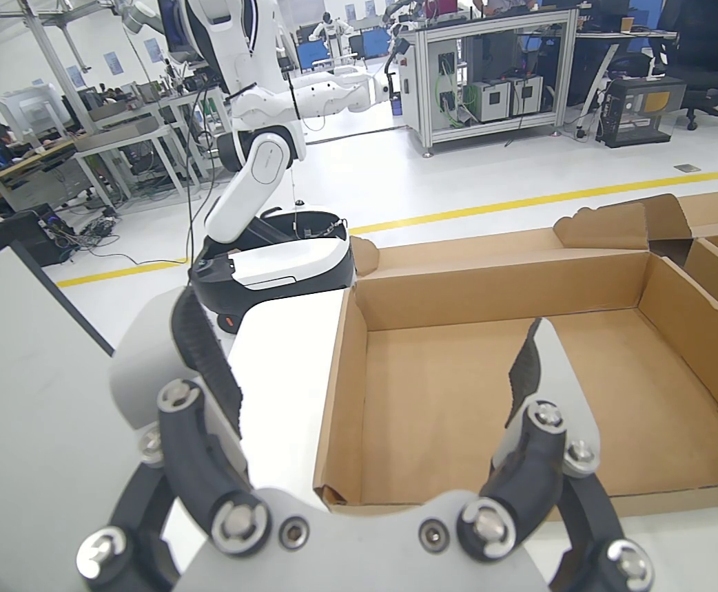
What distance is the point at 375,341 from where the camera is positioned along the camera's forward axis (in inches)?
14.85

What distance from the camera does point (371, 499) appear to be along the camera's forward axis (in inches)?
9.68

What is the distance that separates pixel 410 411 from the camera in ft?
0.98

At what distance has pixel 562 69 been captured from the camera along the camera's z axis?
253.9 cm

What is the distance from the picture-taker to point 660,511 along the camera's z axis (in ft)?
0.65

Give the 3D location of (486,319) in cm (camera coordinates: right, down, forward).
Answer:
(14.5, 2.6, 37.1)

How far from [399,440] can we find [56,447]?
16.96 inches

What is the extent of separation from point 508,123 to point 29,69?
5514 mm

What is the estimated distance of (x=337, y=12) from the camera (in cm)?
429.9

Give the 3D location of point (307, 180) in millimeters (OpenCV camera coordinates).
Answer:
(-456, -1027, 2951)

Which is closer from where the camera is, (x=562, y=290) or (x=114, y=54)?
(x=562, y=290)

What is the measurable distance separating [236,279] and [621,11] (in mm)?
3211

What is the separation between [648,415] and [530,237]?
370 millimetres

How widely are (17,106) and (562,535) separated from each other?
4.52 meters

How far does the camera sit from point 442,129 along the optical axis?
9.462 feet

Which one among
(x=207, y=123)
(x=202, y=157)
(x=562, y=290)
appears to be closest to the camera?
(x=562, y=290)

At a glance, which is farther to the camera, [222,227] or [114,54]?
[114,54]

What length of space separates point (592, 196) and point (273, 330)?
88.95 inches

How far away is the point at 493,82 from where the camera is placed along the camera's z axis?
2671 mm

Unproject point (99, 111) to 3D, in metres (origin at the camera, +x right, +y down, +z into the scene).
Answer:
(-2.663, -1.899, 3.274)

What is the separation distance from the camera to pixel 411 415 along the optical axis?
29.6 cm

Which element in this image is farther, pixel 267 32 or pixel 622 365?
pixel 267 32

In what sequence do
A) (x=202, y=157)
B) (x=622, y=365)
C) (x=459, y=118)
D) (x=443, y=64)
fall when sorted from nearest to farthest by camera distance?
1. (x=622, y=365)
2. (x=443, y=64)
3. (x=459, y=118)
4. (x=202, y=157)
